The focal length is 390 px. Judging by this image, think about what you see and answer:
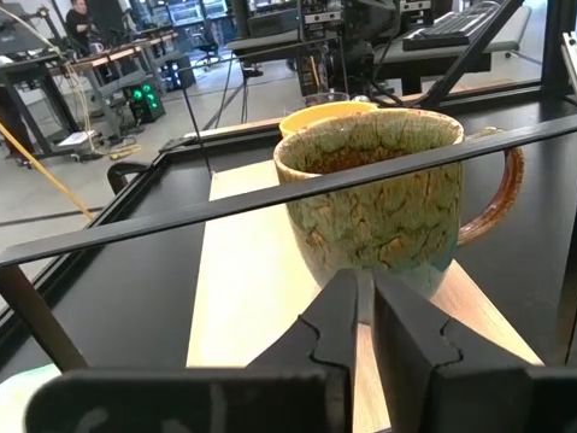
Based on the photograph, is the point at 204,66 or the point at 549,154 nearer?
the point at 549,154

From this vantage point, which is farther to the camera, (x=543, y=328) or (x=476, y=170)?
(x=476, y=170)

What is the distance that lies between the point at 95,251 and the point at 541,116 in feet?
2.274

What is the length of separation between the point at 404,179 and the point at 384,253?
0.131 feet

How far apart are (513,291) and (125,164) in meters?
0.649

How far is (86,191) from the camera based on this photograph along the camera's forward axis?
3.491 metres

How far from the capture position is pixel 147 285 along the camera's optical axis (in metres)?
0.433

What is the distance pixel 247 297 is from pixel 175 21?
16.674 feet

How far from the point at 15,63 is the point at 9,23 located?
0.327 metres

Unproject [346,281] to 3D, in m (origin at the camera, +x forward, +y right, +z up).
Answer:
(0.093, 0.014, -0.016)

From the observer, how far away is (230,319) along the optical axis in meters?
0.290

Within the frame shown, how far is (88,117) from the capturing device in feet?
14.879

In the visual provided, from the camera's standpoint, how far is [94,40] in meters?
4.294

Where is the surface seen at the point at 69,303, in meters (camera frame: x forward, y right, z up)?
(0.438, -0.233, -0.093)

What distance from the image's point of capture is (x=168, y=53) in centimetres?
481.3

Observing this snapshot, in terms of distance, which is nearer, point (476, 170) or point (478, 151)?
point (478, 151)

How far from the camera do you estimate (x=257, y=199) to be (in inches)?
5.17

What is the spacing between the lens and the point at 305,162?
0.251m

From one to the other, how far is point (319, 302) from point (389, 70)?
993mm

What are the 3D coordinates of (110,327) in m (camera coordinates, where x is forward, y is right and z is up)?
(0.386, -0.168, -0.106)

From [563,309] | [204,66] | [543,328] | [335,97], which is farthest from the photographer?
[204,66]

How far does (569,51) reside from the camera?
60.1cm

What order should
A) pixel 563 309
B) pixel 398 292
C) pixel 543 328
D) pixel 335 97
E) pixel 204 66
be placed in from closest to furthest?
1. pixel 398 292
2. pixel 563 309
3. pixel 543 328
4. pixel 335 97
5. pixel 204 66
